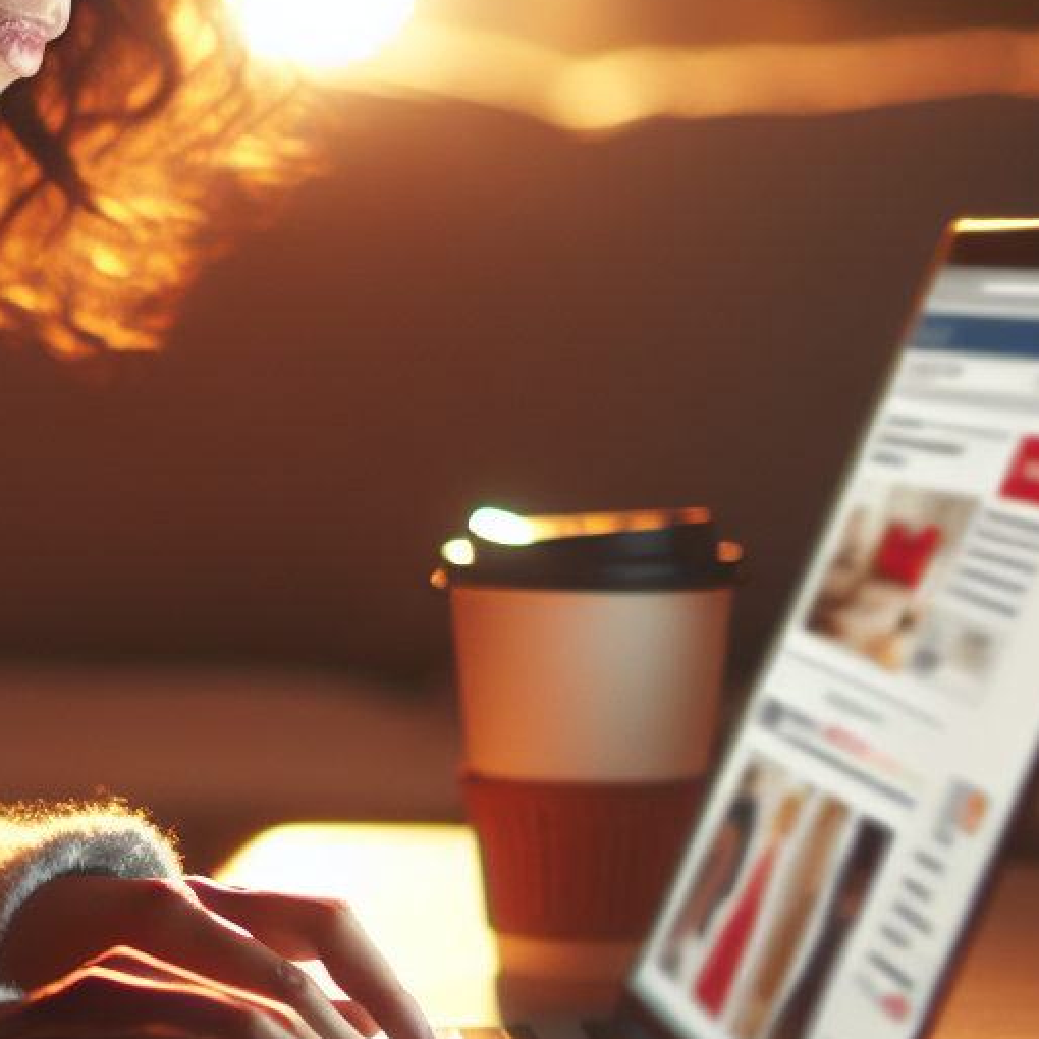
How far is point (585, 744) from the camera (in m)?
0.80
